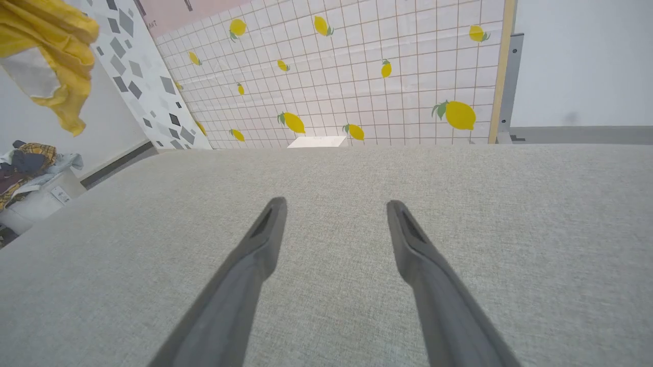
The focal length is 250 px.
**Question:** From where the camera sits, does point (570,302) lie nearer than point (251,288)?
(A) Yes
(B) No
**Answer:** (B) No

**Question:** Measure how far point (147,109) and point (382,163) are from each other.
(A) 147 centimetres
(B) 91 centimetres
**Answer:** (A) 147 centimetres

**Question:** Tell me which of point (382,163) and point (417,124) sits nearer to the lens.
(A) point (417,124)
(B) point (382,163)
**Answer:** (B) point (382,163)

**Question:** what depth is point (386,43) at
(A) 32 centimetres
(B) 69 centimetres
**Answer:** (B) 69 centimetres

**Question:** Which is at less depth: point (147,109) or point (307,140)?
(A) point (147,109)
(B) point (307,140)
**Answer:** (B) point (307,140)

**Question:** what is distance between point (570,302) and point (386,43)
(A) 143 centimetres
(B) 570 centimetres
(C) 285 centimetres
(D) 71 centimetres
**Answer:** (D) 71 centimetres

